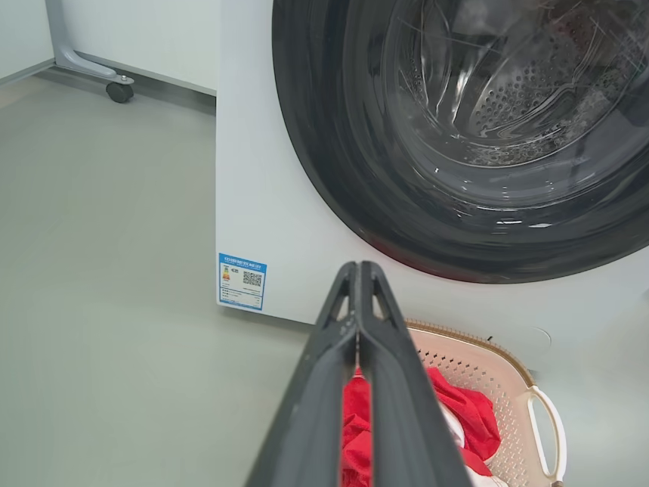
Q1. Tell me how far into the scene the basket seen at (505,397) sits, measured from the camera. Reply in plain English.
A1. The basket seen at (505,397) sits 48.6 cm from the camera.

Q2. Given the blue label seen at (242,280) and the spot at pixel (299,91), return the one farther from the camera. Reply in plain English.
A2. Depth comparison of the blue label seen at (242,280) and the spot at pixel (299,91): the farther is the blue label seen at (242,280).

Q3. What distance is there between the basket seen at (505,397) and the blue label seen at (242,280)? Reply in plain English.
A3. The distance of the basket seen at (505,397) from the blue label seen at (242,280) is about 42.6 cm.

Q4. Could you work out the distance between the spot at pixel (97,88) and the spot at pixel (533,44)? Reply in plain English.
A4. The vector from the spot at pixel (97,88) to the spot at pixel (533,44) has a length of 124.5 cm.

Q5. Distance of the spot at pixel (97,88) from the lens? Reply in plain English.
A5. In camera coordinates, the spot at pixel (97,88) has a depth of 117.8 cm.

Q6. Give me the range from the camera to the spot at pixel (430,54). Reply in plain English.
A6. Measured from the camera, the spot at pixel (430,54) is 37.1 cm away.

